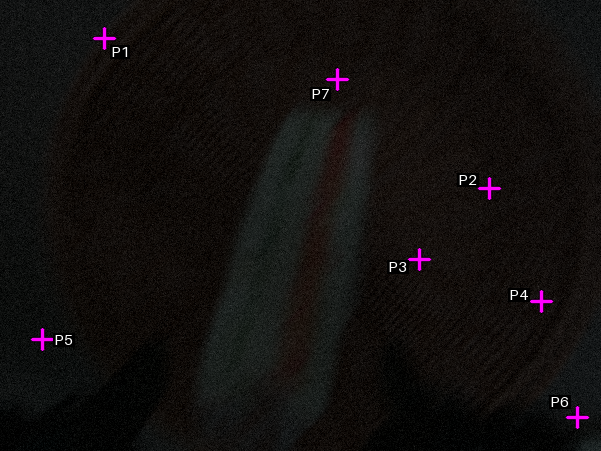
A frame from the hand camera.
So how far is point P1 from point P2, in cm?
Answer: ~22.2 cm
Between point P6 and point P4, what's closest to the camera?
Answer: point P4
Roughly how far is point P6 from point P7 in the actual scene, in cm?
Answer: ~28.1 cm
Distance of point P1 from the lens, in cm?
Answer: ~17.3 cm
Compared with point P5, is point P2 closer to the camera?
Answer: yes
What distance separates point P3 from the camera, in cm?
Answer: ~22.7 cm
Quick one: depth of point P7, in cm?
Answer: ~20.9 cm
